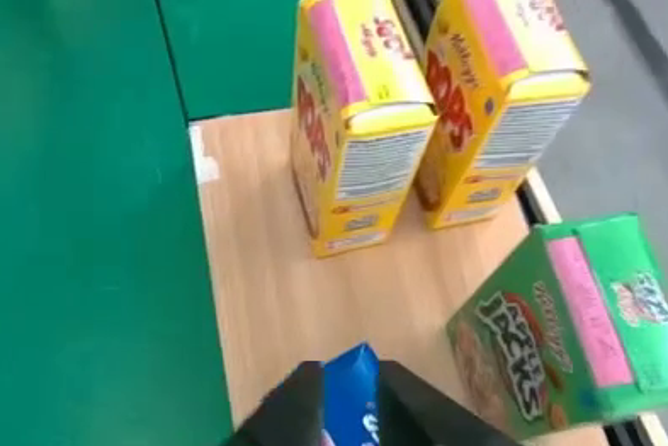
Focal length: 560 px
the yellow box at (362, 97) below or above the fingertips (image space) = above
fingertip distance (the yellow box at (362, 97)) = 5.7 inches
